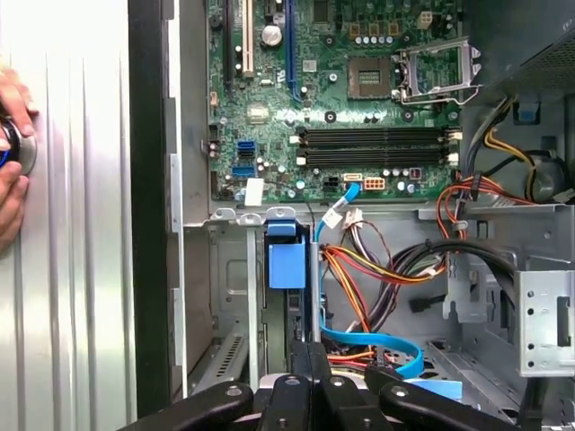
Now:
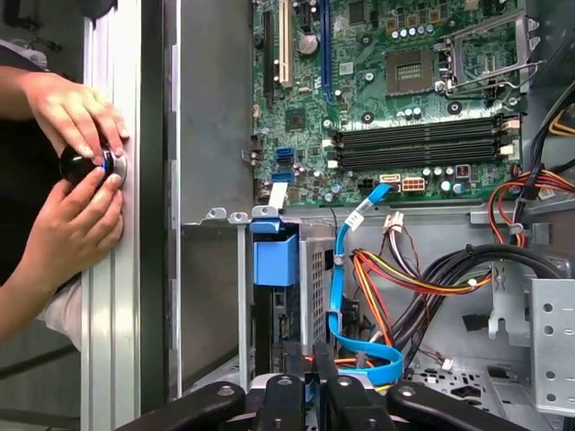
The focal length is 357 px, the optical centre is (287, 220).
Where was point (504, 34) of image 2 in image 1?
[447, 55]
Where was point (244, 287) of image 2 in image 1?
[255, 290]
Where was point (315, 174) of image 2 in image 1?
[280, 170]
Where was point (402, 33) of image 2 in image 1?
[365, 40]
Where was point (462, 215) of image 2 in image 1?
[410, 212]
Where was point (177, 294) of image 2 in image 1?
[180, 305]
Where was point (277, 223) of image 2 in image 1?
[293, 225]
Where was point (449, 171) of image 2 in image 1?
[405, 172]
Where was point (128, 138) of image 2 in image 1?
[36, 114]
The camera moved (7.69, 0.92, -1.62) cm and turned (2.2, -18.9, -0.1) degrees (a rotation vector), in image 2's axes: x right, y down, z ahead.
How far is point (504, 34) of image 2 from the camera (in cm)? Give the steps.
Match in image 1: (447, 55)
Lens distortion: small
Without the rotation = (447, 55) rotated by (-2.2, 18.9, 0.1) degrees = (615, 34)
Disparity in x = 615 − 504 = 111 px
Pixels from centre = 615 − 287 = 328 px
Depth = (focal length × move right − pixels from centre × move ahead) ÷ disparity = (357 × 7.69 − 328 × (-1.62)) ÷ 111 = (2745.33 − (-531.36)) ÷ 111 = 3276.69 ÷ 111 = 29.5 cm
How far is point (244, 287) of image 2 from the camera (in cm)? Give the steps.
Match in image 1: (255, 290)
Lens distortion: small
Without the rotation = (255, 290) rotated by (-2.2, 18.9, 0.1) degrees = (375, 307)
Disparity in x = 375 − 244 = 131 px
Pixels from centre = 375 − 287 = 88 px
Depth = (focal length × move right − pixels from centre × move ahead) ÷ disparity = (357 × 7.69 − 88 × (-1.62)) ÷ 131 = (2745.33 − (-142.56)) ÷ 131 = 2887.89 ÷ 131 = 22.0 cm
